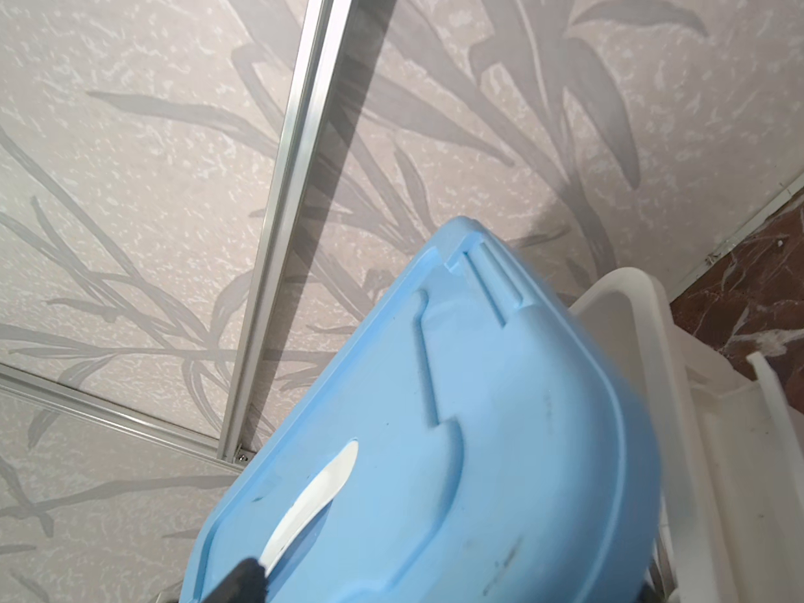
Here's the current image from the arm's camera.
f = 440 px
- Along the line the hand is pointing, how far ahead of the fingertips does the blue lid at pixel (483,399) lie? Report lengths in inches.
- 2.2 in
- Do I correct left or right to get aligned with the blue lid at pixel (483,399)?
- Right
